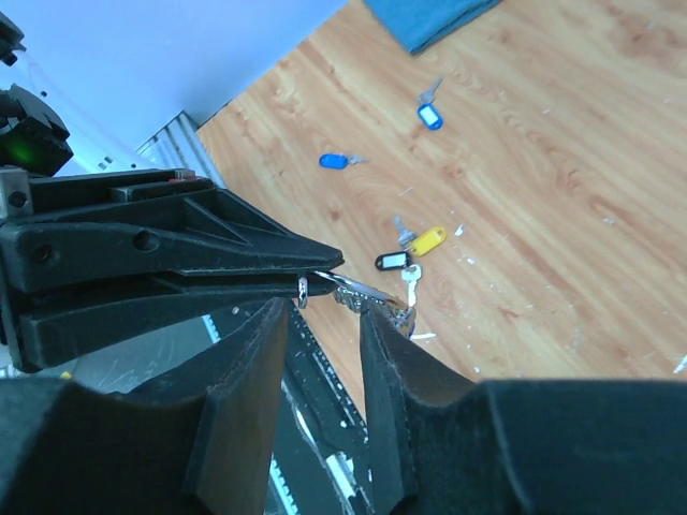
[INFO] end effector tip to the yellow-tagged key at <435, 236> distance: 15.5 inches.
